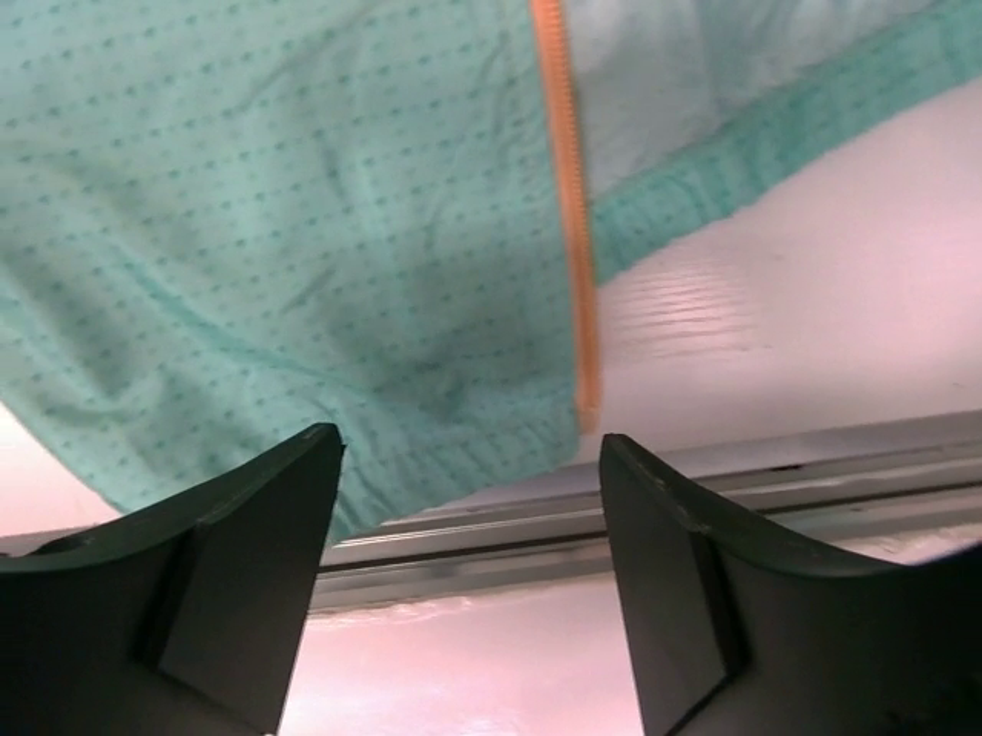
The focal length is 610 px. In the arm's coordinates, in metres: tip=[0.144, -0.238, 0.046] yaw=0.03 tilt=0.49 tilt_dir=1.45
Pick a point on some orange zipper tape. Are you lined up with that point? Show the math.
Orange zipper tape: pixel (574, 192)
Going straight down, the gripper lands at: (462, 385)
Error right in the image ≈ 0.030 m
Error up in the image ≈ 0.056 m
Image right, in the arm's axes = (cos(yaw), sin(yaw)) = (cos(0.03), sin(0.03)) = (1.000, 0.030)
Image up, in the arm's axes = (-sin(yaw), cos(yaw)) = (-0.030, 1.000)
Move = error right × image right + error up × image up = 0.030 × (1.000, 0.030) + 0.056 × (-0.030, 1.000) = (0.028, 0.057) m
New position = tip + move = (0.144, -0.238) + (0.028, 0.057) = (0.172, -0.181) m
Length of the move = √(0.028² + 0.057²) = 0.064 m
Lined up (within 0.02 m)? 0.064 ≥ 0.02, so no
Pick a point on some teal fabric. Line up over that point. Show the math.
Teal fabric: pixel (281, 218)
Going straight down, the gripper lands at: (462, 385)
Error right in the image ≈ -0.048 m
Error up in the image ≈ 0.049 m
Image right, in the arm's axes = (cos(yaw), sin(yaw)) = (cos(0.03), sin(0.03)) = (1.000, 0.030)
Image up, in the arm's axes = (-sin(yaw), cos(yaw)) = (-0.030, 1.000)
Move = error right × image right + error up × image up = -0.048 × (1.000, 0.030) + 0.049 × (-0.030, 1.000) = (-0.049, 0.048) m
New position = tip + move = (0.144, -0.238) + (-0.049, 0.048) = (0.095, -0.190) m
Length of the move = √((-0.049)² + 0.048²) = 0.069 m
Lined up before moving (within 0.02 m)? 0.069 ≥ 0.02, so no
